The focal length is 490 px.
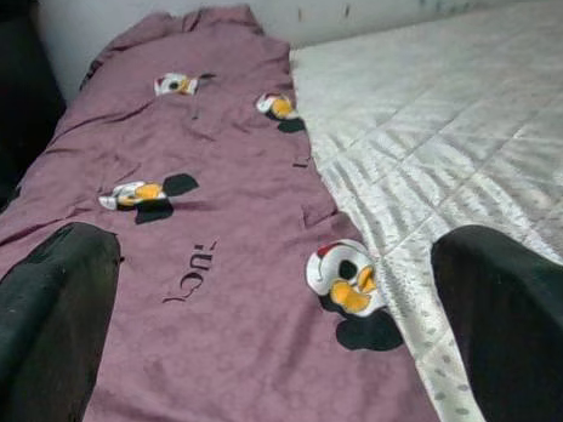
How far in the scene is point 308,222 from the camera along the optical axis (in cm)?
52.7

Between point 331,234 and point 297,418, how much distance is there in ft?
0.697

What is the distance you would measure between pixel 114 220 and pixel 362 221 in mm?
306

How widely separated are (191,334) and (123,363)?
59mm

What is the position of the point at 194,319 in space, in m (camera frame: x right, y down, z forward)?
(-0.076, 0.094, 0.425)

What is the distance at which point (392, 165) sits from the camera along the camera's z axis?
0.659 meters

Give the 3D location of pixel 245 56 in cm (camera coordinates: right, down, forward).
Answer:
(-8.1, -33.6, 107.8)

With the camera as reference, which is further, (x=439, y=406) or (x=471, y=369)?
(x=439, y=406)

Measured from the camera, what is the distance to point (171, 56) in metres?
1.109

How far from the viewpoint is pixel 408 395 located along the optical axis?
0.339m

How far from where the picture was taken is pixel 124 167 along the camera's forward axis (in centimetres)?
74.6

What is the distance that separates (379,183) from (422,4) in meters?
0.853

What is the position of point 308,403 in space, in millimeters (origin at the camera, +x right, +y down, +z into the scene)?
(17, 129, 335)

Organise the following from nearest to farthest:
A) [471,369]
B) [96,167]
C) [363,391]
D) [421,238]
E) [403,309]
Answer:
[471,369] → [363,391] → [403,309] → [421,238] → [96,167]

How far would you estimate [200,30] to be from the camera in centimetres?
117.9

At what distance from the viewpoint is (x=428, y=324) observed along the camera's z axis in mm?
417

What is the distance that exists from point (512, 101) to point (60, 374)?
81.0 cm

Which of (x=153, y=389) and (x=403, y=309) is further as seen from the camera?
(x=403, y=309)

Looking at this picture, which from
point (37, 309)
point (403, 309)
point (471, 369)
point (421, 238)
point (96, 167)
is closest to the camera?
point (37, 309)

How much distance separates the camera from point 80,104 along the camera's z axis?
3.296 ft

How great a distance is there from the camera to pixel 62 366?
70 mm

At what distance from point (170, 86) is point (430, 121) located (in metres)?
0.541

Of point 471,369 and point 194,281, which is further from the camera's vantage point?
point 194,281
